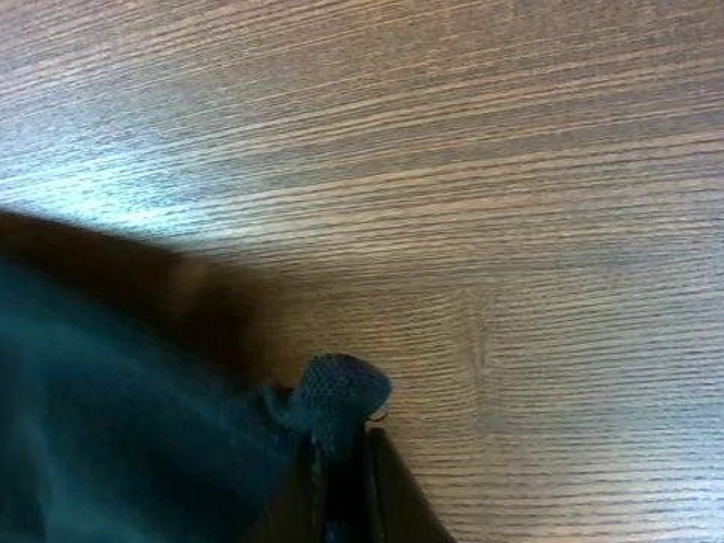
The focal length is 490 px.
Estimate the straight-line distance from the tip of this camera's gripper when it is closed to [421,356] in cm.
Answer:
9.1

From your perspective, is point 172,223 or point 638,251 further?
point 172,223

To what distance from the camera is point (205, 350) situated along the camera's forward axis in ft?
0.66

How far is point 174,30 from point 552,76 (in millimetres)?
139

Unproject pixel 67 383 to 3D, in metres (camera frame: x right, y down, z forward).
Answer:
(-0.127, 0.048, 0.207)

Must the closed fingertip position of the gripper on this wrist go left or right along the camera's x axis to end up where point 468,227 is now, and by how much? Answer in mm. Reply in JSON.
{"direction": "right", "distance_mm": 39}

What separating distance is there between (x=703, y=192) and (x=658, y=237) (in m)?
0.02

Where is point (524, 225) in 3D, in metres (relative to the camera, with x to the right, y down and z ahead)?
(0.056, -0.016, 0.170)

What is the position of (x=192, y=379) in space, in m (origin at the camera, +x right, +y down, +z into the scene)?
(-0.069, 0.044, 0.196)

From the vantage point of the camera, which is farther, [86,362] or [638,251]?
[86,362]

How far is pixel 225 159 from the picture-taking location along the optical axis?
0.19 m

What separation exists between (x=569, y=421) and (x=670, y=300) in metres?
0.05

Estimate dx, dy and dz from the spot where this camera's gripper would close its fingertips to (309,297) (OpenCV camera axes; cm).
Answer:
(-1.8, -2.4, 9.3)

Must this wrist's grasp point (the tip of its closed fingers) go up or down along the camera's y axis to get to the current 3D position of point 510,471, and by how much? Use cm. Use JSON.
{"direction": "down", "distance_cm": 4.0}

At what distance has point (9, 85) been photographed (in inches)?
7.89

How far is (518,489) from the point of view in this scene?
0.600 ft

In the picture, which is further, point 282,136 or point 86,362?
point 86,362

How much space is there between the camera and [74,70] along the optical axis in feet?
0.64

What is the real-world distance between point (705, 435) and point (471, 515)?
0.284 ft

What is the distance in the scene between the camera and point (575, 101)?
0.16 meters

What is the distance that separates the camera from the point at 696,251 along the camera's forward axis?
161 mm

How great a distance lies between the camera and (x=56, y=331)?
7.96 inches

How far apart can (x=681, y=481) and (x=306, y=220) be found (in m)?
0.16

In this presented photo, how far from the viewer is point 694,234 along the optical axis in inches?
6.32

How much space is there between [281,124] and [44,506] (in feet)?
0.66
